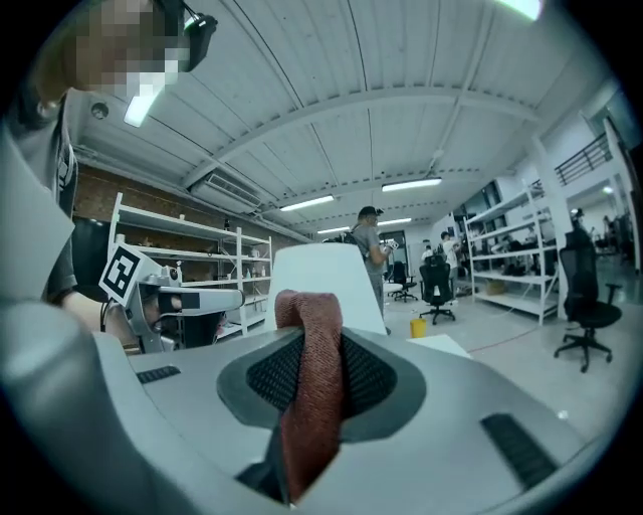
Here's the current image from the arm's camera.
[request] What margin of depth does the spot at pixel [257, 294] have over the spot at pixel [191, 274]? No need to be exact. Reply in plain English.
[reply] Estimated 1.6 m.
[request] Need depth of the spot at pixel [425, 333] from the camera. No need to be exact. Reply in plain English.
[reply] It's about 1.8 m away.
[request] Could you estimate how far the spot at pixel [375, 138] is from the camera? No need to be exact. Reply in plain English.
[reply] Roughly 1.9 m from the viewpoint.
[request] The spot at pixel [371, 220] closer than 0.7 m to the lens? Return a boolean.
[reply] False
[request] How far is the spot at pixel [371, 220] to the spot at pixel [375, 138]? No need to be exact. Reply in plain English.
[reply] That's roughly 1.4 m.
[request] Distance of the spot at pixel [225, 237] from the lens? No need to be exact. Reply in plain English.
[reply] The camera is 2.8 m from the spot at pixel [225, 237].
